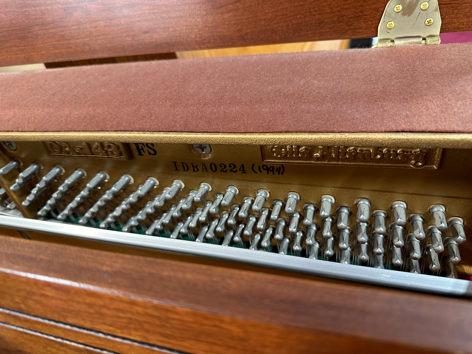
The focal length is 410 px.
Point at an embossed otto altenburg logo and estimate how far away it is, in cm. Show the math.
Location: (353, 156)
Opposite edges: (262, 153), (439, 159)
Apparent size = sqrt((439 - 262)^2 + (159 - 153)^2) = 177 px
Actual size: about 12.0 cm
Depth = focal length * actual size / apparent size = 410 * 12.0 / 177 = 27.8 cm
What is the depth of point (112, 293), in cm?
24.8
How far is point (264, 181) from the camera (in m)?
0.326
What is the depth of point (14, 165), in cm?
40.0
